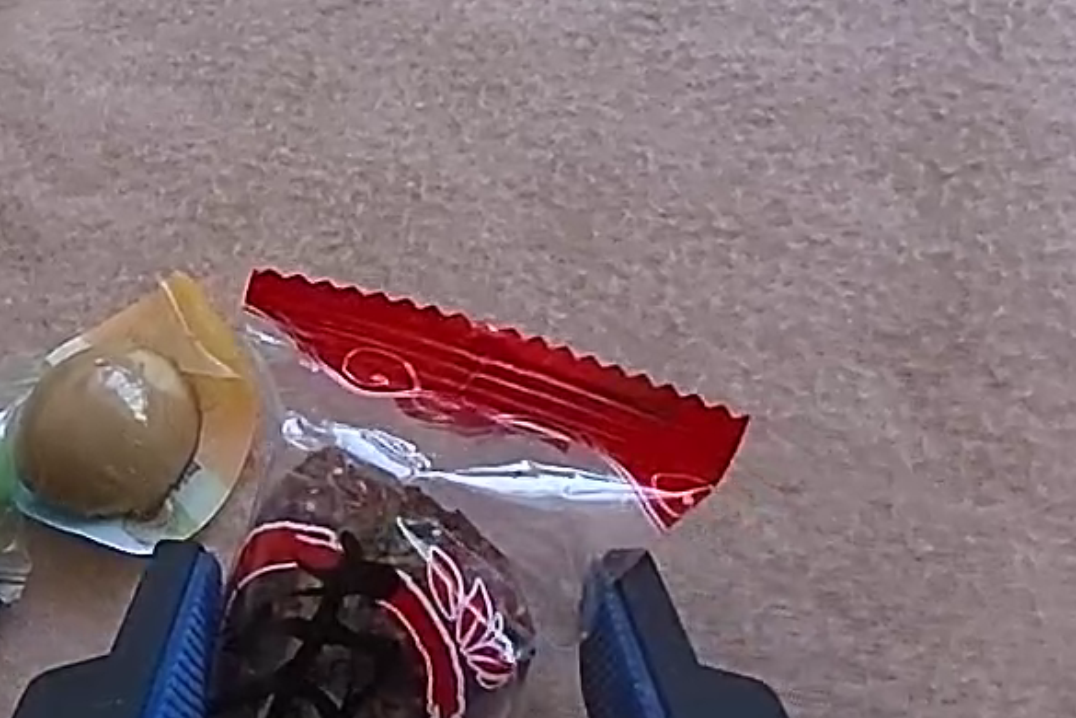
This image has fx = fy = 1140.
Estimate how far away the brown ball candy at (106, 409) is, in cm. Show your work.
True span ≈ 2.4 cm
Opposite edges: (106, 350), (106, 518)
Span in the image = 518 - 350 = 168 px
Depth = focal length * true span / span in the image = 1140 * 2.4 / 168 = 16.3 cm
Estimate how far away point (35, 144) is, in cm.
20.4
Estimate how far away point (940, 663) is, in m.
0.12
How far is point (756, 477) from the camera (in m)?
0.14
